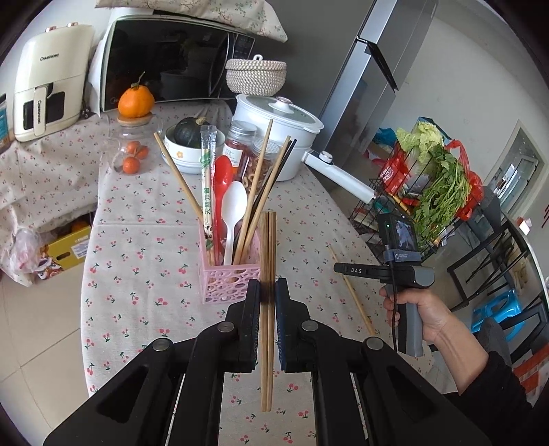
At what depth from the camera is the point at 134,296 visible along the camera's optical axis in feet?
0.81

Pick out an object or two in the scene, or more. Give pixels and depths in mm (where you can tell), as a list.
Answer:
- pink perforated utensil basket [229, 280]: 248 mm
- white pot [275, 137]

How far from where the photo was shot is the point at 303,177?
2.066 feet

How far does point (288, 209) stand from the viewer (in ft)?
1.64

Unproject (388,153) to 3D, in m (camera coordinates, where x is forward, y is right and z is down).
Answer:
(2.251, 1.547, -0.998)

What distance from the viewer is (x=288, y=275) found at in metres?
0.37

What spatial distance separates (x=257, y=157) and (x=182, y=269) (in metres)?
0.27

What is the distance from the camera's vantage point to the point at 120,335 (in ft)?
0.66

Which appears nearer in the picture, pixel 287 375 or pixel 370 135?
pixel 287 375

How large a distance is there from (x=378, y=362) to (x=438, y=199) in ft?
1.55

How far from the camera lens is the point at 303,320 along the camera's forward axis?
0.08 metres

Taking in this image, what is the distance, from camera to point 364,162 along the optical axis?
2.19 m

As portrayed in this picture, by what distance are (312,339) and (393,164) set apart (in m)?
0.62

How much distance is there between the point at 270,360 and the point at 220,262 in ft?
0.55

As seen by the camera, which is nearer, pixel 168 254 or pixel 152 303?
pixel 152 303

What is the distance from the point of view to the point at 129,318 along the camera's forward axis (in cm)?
22.2

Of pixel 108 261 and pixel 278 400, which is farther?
pixel 108 261

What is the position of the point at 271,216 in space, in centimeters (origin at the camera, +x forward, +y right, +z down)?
(12.6, 0.2, -0.9)
